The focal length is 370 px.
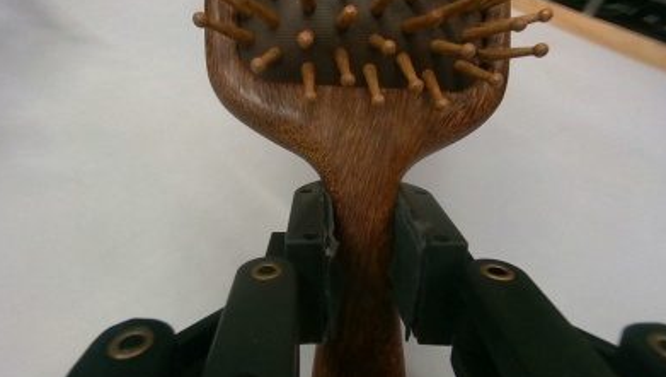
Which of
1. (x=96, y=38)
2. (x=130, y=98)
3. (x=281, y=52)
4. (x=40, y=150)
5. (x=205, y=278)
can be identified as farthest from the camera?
(x=96, y=38)

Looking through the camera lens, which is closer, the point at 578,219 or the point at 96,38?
the point at 578,219

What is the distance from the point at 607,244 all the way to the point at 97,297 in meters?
0.26

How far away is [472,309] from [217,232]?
5.77 inches

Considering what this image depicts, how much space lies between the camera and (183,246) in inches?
7.02

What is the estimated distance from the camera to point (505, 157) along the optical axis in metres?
0.23

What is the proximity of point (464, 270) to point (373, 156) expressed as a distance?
32 millimetres

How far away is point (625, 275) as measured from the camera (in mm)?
189

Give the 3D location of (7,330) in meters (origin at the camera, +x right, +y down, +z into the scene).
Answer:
(-0.135, 0.059, 0.148)

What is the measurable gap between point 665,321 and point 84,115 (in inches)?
13.11

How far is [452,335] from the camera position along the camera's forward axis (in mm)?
73

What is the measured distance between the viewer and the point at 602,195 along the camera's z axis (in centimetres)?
22.2

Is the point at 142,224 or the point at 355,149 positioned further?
the point at 142,224

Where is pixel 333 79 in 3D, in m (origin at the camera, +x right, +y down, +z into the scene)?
(0.000, -0.025, 0.085)

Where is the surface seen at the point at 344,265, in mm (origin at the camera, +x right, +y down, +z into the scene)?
(3, 18, 86)

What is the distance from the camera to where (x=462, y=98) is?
88mm

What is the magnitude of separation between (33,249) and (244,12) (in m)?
0.17

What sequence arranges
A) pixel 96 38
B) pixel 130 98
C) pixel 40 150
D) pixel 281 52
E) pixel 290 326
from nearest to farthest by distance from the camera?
pixel 290 326 → pixel 281 52 → pixel 40 150 → pixel 130 98 → pixel 96 38

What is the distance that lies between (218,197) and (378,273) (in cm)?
13.4

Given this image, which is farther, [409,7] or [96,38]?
[96,38]

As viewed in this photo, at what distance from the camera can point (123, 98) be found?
239 millimetres

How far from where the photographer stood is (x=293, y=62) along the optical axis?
0.08m

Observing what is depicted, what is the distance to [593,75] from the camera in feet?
0.98
